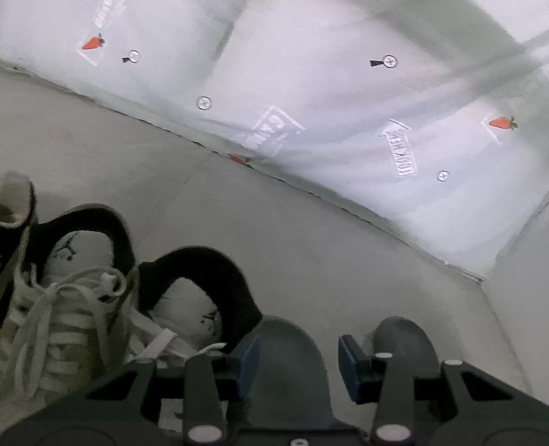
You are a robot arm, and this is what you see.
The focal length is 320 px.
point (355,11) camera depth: 49.7 cm.
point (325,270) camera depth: 48.1 cm.
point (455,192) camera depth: 65.2 cm.
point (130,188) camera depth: 42.8 cm.
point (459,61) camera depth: 50.8 cm.
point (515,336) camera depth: 57.7 cm.
